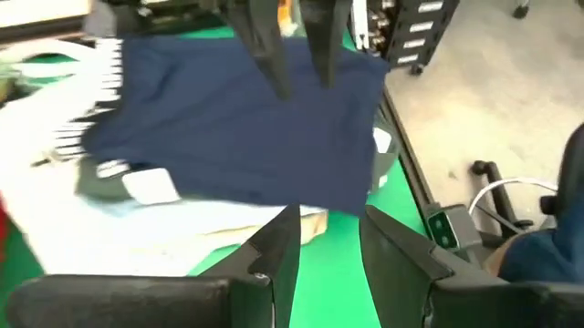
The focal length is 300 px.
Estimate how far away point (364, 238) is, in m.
0.096
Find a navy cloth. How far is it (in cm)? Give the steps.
Position in the image: (250, 147)
Edges: (121, 102), (371, 132)
Size in the image = sqrt((371 - 121)^2 + (132 - 102)^2) = 252 px
True size: about 27.1 cm
Distance from the camera = focal length * true size / size in the image = 300 * 27.1 / 252 = 32.3 cm
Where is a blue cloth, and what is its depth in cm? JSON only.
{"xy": [544, 255], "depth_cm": 48.7}
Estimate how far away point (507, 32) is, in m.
1.549
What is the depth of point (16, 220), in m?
0.360
